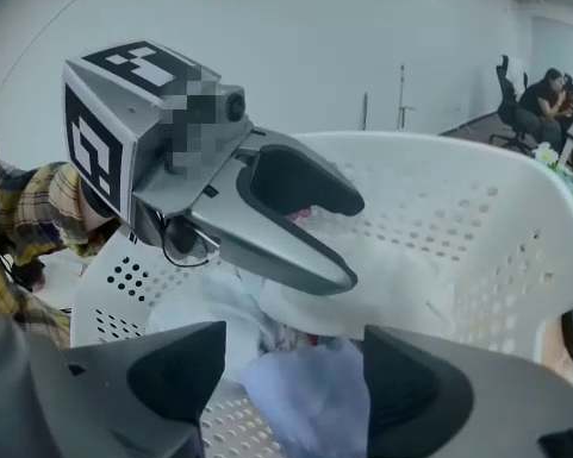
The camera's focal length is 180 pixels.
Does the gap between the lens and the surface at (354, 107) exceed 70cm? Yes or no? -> Yes.
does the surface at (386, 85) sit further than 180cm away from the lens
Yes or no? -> No.
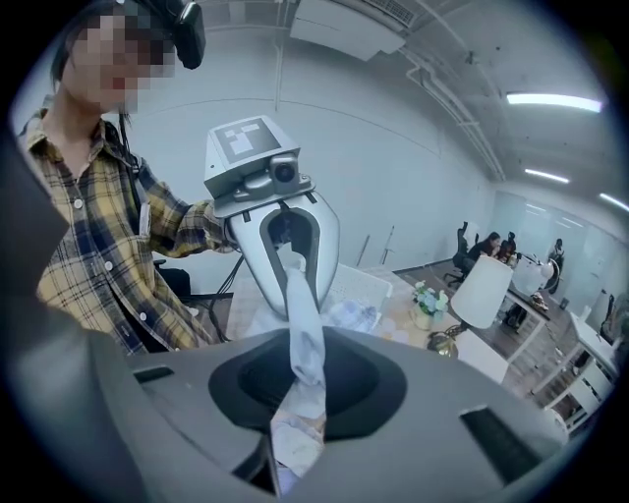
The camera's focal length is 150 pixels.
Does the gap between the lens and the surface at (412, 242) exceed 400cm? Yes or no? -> No.
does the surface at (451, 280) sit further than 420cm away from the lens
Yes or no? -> No.
